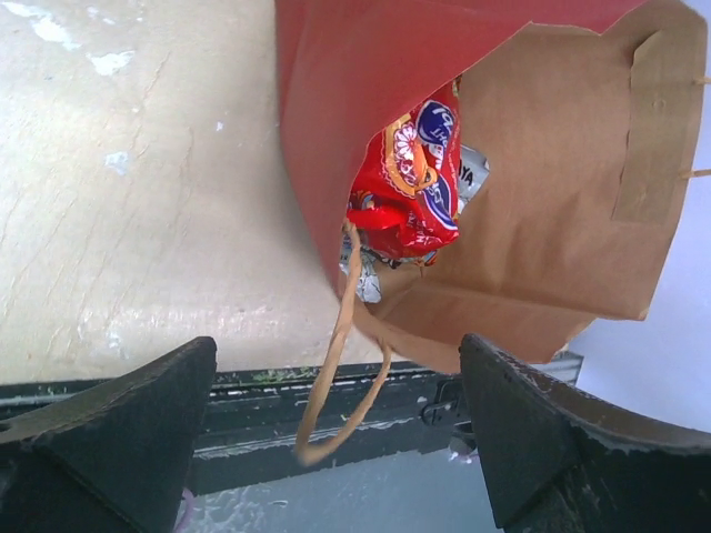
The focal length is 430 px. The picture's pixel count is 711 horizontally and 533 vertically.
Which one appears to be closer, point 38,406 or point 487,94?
point 38,406

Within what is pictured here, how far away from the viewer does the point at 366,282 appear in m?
0.466

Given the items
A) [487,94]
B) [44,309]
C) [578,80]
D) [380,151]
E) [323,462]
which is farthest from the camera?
[323,462]

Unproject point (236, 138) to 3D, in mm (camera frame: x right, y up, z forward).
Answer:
(-109, 115, 374)

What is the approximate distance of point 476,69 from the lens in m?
0.405

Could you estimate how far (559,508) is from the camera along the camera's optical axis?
0.076 m

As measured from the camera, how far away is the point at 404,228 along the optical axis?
351mm

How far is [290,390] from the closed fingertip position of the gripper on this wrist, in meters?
0.343

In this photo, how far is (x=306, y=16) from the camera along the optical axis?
1.052 ft

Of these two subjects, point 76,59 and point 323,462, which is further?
point 323,462

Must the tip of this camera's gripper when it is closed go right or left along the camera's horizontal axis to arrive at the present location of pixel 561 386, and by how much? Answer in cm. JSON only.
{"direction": "right", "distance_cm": 5.3}

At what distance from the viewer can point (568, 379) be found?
0.831 m

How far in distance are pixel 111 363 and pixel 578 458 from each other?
1.256 ft

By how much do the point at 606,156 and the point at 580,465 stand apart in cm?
36.3

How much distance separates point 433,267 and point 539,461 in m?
0.419

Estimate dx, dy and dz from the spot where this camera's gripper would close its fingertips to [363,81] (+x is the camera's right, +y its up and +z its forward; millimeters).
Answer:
(10, 117, 63)

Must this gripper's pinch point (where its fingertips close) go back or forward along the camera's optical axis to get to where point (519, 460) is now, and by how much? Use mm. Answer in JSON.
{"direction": "back", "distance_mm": 54}

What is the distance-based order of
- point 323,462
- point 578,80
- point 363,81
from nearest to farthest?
1. point 363,81
2. point 578,80
3. point 323,462

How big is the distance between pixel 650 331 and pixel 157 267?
0.783 m

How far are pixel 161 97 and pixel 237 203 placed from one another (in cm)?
10.3

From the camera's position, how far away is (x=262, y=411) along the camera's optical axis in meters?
0.453

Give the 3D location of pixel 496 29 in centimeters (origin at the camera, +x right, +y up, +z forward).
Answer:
(5.5, 9.8, 17.4)

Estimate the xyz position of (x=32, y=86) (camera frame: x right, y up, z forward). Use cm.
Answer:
(-22.2, 12.5, 28.9)

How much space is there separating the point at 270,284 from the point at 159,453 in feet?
1.083

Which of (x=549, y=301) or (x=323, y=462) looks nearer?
(x=549, y=301)

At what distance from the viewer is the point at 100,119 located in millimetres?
315

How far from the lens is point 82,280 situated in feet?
1.093
